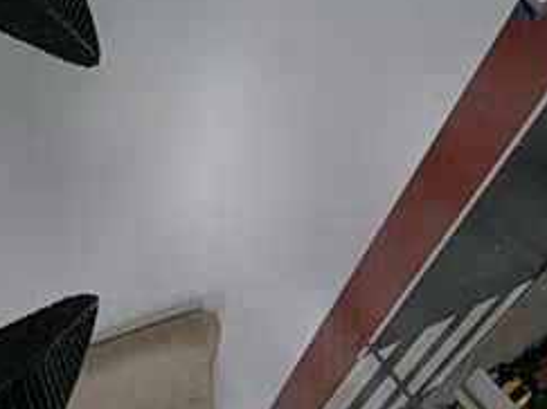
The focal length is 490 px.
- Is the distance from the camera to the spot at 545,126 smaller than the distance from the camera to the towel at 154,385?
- No.
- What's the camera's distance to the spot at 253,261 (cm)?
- Around 51.9 cm.
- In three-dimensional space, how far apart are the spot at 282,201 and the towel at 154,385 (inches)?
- Looks like 9.2 in.
